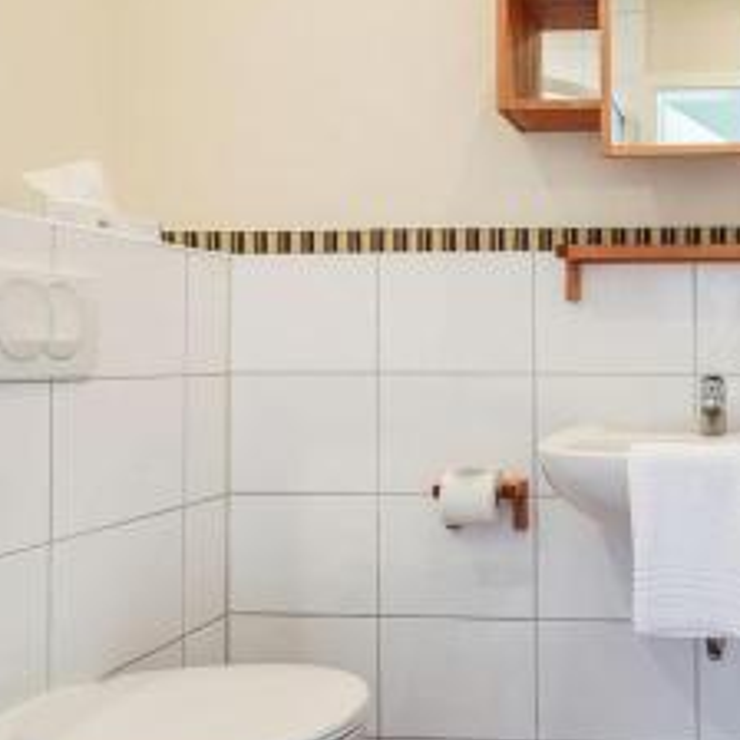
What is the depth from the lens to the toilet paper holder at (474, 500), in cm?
214.3
